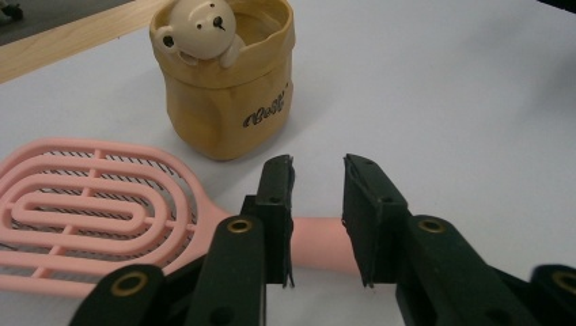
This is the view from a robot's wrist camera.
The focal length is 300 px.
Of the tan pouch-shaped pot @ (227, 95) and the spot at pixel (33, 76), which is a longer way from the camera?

spot at pixel (33, 76)

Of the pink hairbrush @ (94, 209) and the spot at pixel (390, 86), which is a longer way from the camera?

spot at pixel (390, 86)

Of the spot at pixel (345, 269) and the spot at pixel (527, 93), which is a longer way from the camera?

spot at pixel (527, 93)

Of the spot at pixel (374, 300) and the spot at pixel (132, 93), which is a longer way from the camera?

spot at pixel (132, 93)

